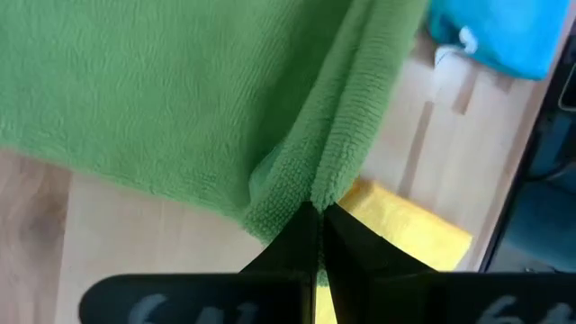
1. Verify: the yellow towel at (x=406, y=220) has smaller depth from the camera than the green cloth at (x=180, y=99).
No
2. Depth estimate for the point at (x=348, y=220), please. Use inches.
3.4 inches.
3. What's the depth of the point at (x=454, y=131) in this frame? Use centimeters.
20.3 centimeters, roughly.
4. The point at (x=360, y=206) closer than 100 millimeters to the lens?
No
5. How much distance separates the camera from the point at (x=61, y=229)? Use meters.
About 0.114 meters from the camera.
